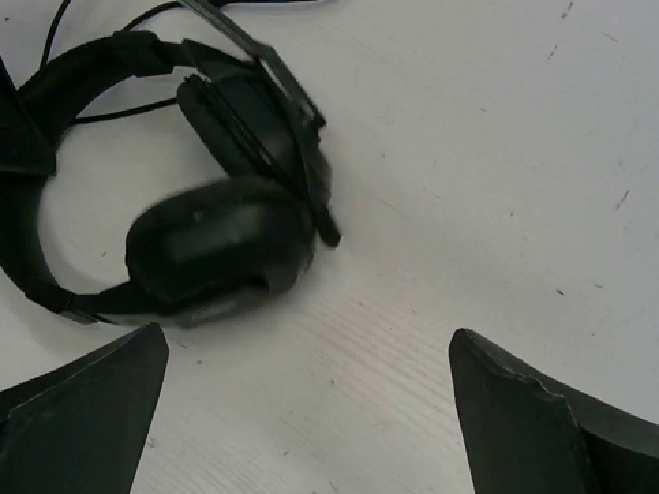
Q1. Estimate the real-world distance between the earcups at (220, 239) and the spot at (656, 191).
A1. Between the earcups at (220, 239) and the spot at (656, 191), the distance is 24.9cm.

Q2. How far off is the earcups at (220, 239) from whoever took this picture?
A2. The estimated depth of the earcups at (220, 239) from the camera is 22.6cm.

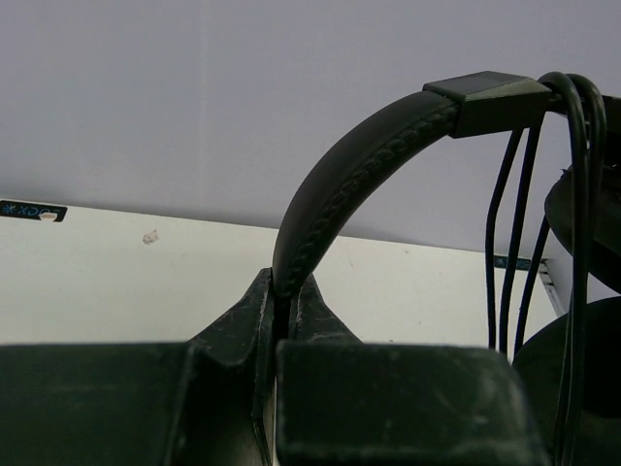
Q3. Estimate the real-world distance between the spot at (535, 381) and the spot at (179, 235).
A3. Between the spot at (535, 381) and the spot at (179, 235), the distance is 63.8cm.

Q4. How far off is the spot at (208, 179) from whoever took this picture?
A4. The estimated depth of the spot at (208, 179) from the camera is 65.8cm.

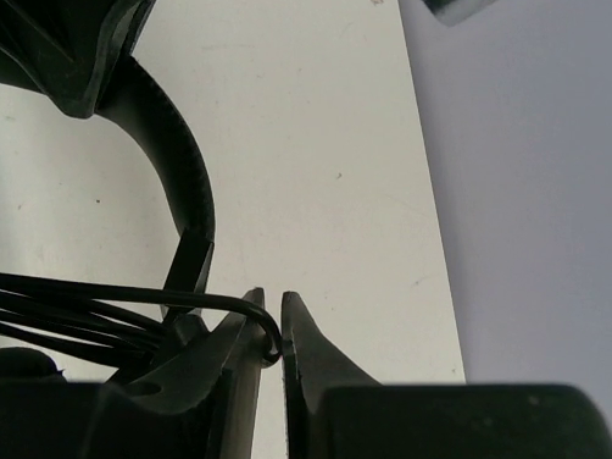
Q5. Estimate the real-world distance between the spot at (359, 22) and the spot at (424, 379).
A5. Between the spot at (359, 22) and the spot at (424, 379), the distance is 45.3cm.

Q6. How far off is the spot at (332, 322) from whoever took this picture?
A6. The estimated depth of the spot at (332, 322) from the camera is 50.9cm.

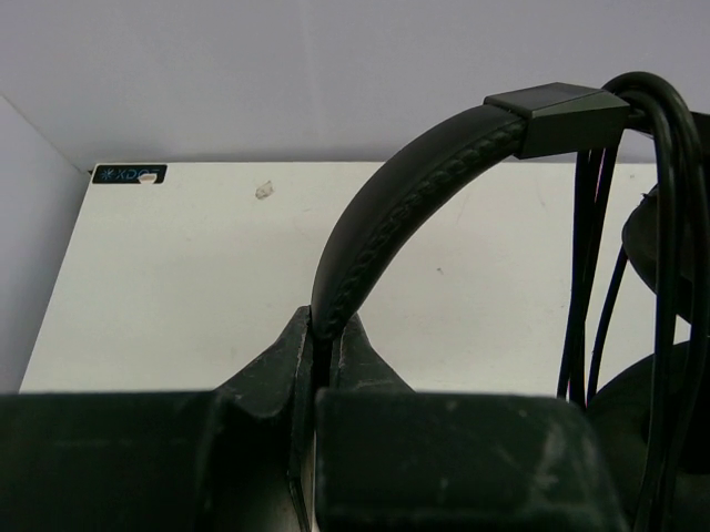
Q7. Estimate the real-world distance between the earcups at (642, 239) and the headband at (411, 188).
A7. Between the earcups at (642, 239) and the headband at (411, 188), the distance is 7.8cm.

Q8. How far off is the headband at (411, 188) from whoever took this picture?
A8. The estimated depth of the headband at (411, 188) from the camera is 10.0cm.

